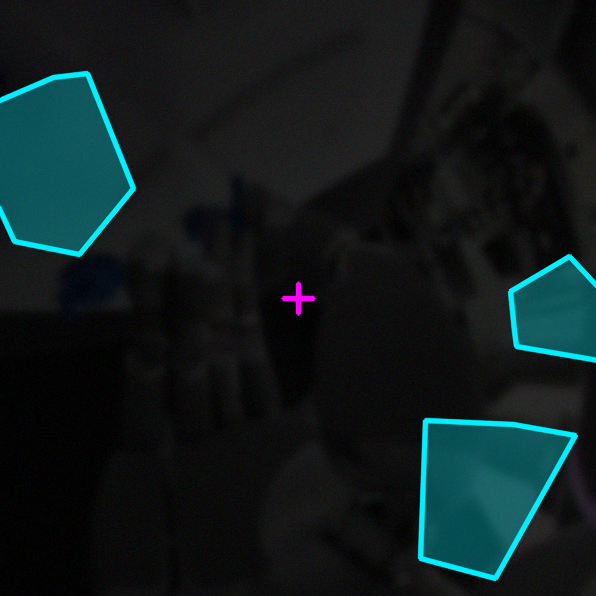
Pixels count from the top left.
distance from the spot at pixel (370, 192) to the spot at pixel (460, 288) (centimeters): 116
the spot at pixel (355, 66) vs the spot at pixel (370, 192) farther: spot at pixel (370, 192)
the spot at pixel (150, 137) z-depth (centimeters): 9
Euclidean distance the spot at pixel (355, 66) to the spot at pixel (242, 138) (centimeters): 8
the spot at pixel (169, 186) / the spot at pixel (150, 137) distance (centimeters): 4
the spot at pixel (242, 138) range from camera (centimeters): 12
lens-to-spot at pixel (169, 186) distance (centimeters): 13
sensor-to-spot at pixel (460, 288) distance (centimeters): 113
